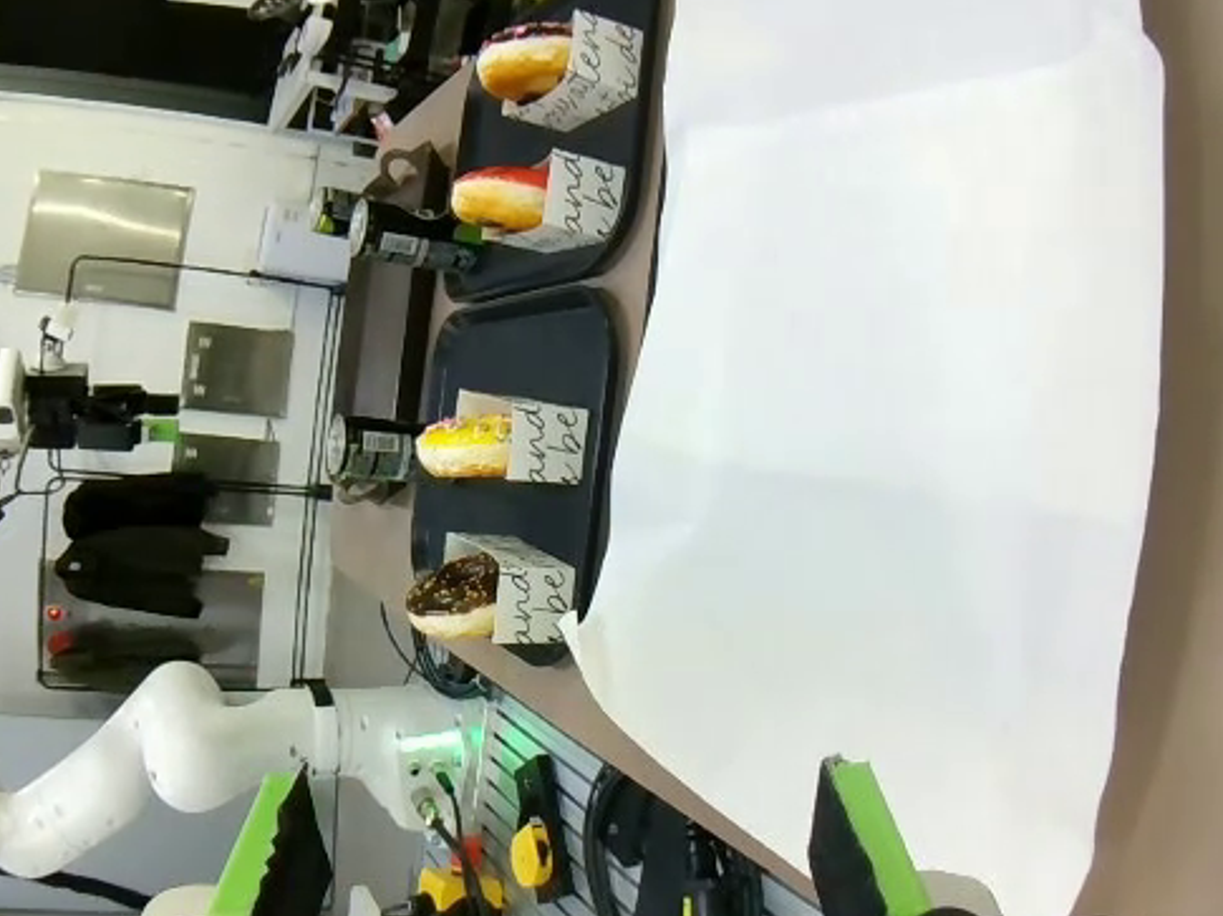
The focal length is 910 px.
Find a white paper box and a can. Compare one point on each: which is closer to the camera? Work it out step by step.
White paper box: at (606, 49), depth ≈ 54.9 cm
Can: at (387, 233), depth ≈ 74.7 cm
Compare the depths: 54.9 < 74.7
Closer to the camera: white paper box
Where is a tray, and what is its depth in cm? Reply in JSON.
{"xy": [545, 346], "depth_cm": 67.3}
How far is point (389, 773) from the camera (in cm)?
108.5
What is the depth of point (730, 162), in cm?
44.1
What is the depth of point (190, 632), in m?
3.729
